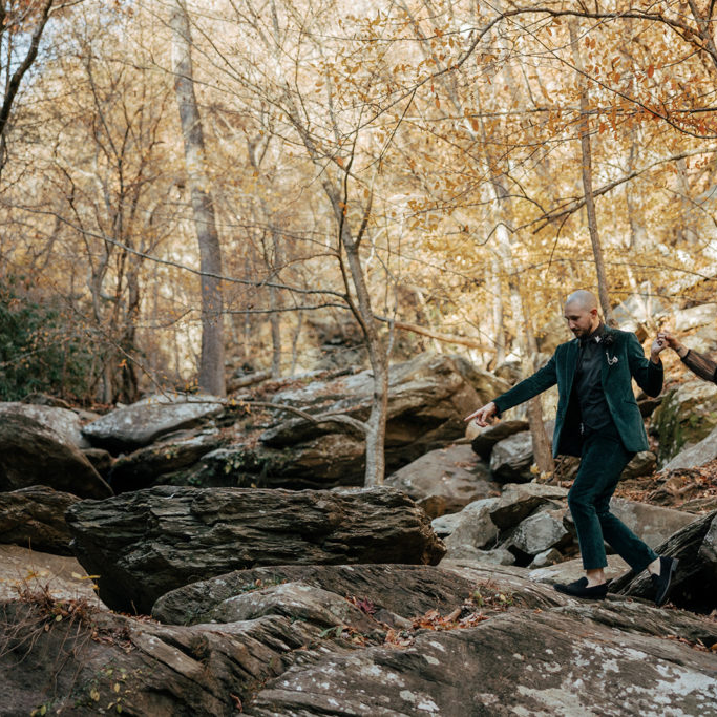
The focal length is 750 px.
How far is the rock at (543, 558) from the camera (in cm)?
780.9
